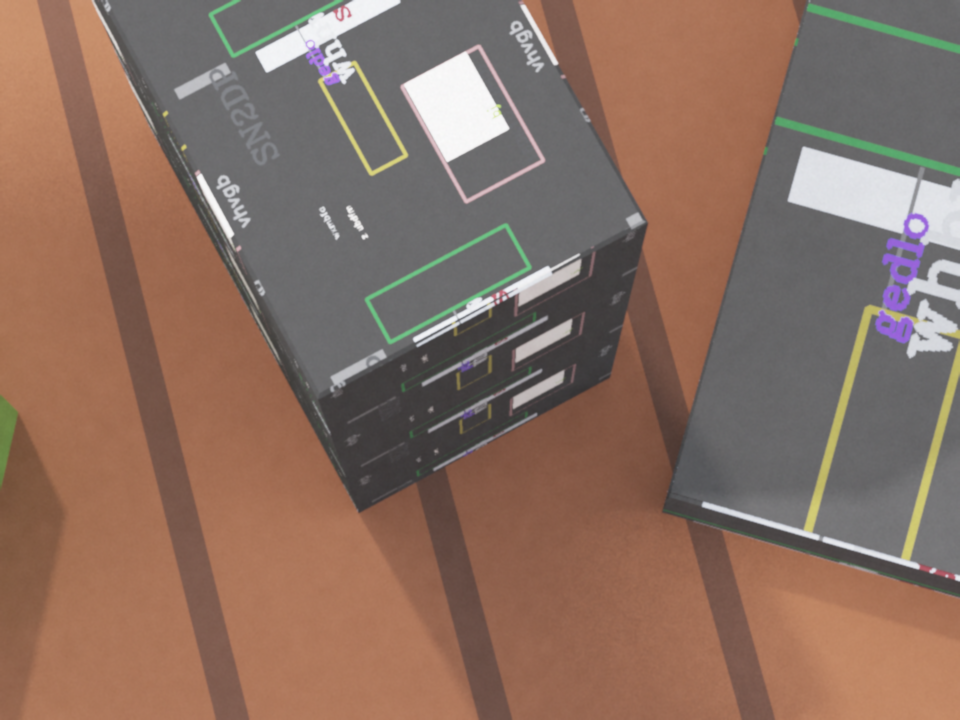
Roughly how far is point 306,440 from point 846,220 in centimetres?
13.4

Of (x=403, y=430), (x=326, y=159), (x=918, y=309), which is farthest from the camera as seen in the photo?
(x=918, y=309)

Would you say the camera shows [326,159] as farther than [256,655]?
No

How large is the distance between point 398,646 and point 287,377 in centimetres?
6.8

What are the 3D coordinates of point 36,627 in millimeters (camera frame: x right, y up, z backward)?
(-102, -61, -671)

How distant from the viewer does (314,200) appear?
518 millimetres

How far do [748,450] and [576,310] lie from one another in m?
0.096

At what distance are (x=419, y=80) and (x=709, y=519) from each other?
0.178 m

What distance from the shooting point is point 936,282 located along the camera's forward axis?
655 mm

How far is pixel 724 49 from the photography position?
69.5 centimetres

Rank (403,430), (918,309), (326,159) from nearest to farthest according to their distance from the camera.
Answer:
(326,159)
(403,430)
(918,309)

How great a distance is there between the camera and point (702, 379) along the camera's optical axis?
0.652 m

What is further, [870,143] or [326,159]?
[870,143]

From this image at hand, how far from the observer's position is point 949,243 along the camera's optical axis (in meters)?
0.657

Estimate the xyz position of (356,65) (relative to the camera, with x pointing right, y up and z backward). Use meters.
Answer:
(-0.022, 0.053, -0.523)

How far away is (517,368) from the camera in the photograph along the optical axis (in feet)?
1.955

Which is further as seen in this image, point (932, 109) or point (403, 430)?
point (932, 109)

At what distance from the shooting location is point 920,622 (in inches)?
26.42

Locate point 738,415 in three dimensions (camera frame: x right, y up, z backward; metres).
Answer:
(0.057, -0.012, -0.650)

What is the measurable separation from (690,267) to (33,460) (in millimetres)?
159

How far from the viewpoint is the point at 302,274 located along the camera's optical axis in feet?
1.693

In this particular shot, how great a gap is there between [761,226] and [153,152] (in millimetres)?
145

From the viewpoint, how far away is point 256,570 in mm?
673
